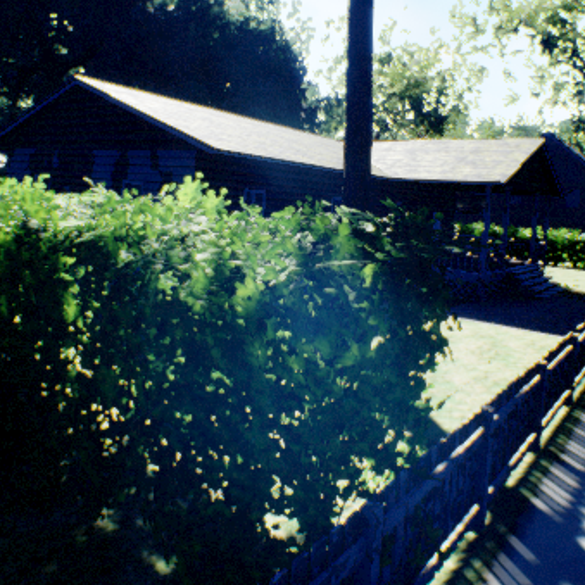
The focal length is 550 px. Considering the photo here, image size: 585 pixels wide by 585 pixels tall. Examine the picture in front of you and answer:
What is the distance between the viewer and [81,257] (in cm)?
535

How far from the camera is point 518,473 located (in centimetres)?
749

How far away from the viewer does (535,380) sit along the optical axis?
304 inches

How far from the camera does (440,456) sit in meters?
5.06

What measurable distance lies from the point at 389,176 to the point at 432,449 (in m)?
17.6

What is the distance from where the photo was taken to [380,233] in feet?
16.6

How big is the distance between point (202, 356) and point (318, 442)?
4.11ft

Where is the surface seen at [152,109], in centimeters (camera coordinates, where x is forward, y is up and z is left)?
(1587, 551, 419)

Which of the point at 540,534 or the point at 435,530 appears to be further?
the point at 540,534

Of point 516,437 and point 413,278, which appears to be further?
point 516,437

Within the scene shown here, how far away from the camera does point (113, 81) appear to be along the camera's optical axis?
50.7 m

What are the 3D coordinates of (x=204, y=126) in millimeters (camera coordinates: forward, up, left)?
(16287, 5116, 2705)

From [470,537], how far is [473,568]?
68 centimetres

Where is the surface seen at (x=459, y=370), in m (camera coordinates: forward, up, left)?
(11.91, -1.53, -3.50)

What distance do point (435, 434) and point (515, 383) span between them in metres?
1.91

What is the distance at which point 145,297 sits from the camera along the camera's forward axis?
15.7ft

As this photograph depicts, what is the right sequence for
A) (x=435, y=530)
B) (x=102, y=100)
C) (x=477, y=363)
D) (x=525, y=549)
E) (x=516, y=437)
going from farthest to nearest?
(x=102, y=100)
(x=477, y=363)
(x=516, y=437)
(x=525, y=549)
(x=435, y=530)

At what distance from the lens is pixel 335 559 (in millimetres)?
3696

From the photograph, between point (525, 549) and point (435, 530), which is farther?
point (525, 549)

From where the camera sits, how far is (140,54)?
47.5 metres

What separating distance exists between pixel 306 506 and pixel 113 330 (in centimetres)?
237

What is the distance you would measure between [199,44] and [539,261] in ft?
118

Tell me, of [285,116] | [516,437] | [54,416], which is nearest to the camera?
[54,416]
